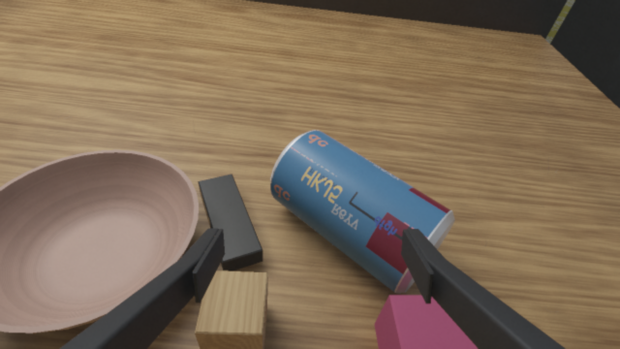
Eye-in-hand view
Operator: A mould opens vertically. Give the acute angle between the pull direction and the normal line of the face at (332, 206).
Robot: 56°
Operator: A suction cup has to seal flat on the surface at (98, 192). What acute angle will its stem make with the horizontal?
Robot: 48°
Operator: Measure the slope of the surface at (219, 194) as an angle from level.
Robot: 0°
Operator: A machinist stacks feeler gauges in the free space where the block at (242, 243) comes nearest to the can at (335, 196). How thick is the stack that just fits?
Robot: 0.9 in
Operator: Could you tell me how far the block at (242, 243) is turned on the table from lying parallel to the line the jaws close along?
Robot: 66°
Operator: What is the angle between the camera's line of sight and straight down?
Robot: 46°
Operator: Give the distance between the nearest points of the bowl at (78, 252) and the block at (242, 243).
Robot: 0.6 in
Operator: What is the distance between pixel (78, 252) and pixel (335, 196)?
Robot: 7.1 in
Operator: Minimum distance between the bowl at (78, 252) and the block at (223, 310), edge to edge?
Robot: 0.8 in
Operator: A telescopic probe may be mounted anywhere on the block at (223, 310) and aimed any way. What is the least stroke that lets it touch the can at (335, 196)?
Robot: 2.1 in
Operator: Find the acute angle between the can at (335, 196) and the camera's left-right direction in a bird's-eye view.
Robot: 42°
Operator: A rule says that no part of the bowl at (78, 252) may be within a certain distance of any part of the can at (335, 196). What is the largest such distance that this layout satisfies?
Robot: 2.1 in
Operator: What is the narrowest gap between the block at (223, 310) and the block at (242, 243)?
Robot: 0.8 in
